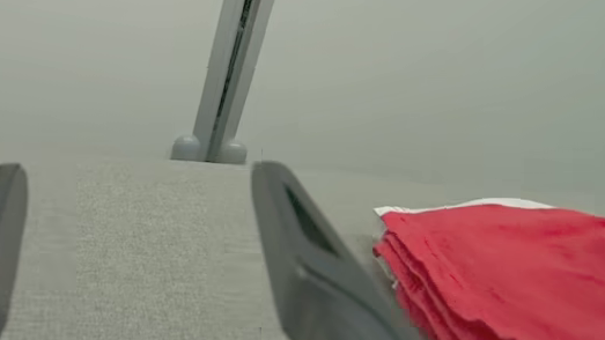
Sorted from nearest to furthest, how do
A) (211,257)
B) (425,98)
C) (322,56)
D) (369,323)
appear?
(369,323), (211,257), (322,56), (425,98)

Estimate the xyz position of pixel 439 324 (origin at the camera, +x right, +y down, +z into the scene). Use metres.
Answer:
(0.067, 0.079, 0.325)

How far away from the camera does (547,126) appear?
1054mm

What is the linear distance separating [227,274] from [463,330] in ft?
0.404

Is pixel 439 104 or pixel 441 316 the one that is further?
pixel 439 104

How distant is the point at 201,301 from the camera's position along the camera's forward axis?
30.5 centimetres

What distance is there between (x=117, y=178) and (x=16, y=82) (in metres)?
0.385

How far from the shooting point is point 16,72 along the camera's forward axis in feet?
2.230

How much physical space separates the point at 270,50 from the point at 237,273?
1.703 feet

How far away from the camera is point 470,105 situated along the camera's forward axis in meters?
0.976

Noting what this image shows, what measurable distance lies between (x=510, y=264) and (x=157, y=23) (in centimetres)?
53.2

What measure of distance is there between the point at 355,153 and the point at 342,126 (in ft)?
0.184

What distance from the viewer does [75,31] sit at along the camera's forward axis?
2.246ft

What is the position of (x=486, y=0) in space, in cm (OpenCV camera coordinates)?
(25.5, -24.5, 88.8)

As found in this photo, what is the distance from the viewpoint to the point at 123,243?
0.330 metres

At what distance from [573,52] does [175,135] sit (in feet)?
2.073

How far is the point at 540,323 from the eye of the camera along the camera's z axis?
0.319 metres

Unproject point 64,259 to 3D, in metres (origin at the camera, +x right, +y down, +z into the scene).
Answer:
(-0.131, 0.051, 0.299)

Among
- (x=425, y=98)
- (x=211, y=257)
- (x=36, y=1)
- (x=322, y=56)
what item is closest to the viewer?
(x=211, y=257)

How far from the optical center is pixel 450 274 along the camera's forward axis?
1.141 ft

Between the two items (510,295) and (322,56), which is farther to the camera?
(322,56)

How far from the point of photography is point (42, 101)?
712mm
